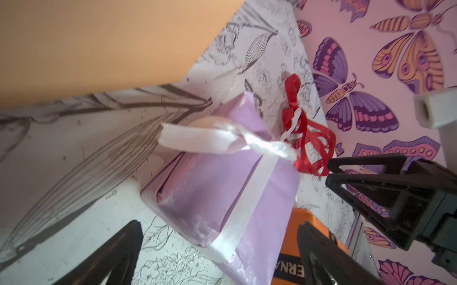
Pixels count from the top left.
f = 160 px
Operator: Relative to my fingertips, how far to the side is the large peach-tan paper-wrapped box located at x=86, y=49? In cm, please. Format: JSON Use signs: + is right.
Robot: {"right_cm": -8.2}
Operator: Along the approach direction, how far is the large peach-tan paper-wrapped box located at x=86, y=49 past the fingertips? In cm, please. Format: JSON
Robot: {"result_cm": 4.8}
